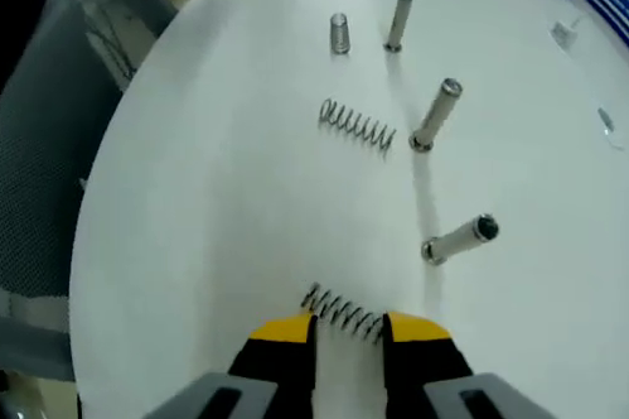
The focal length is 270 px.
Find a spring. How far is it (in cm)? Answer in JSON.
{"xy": [334, 114], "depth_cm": 18.1}
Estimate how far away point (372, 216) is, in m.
0.155
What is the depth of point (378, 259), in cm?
14.5
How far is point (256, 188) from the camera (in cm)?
15.4
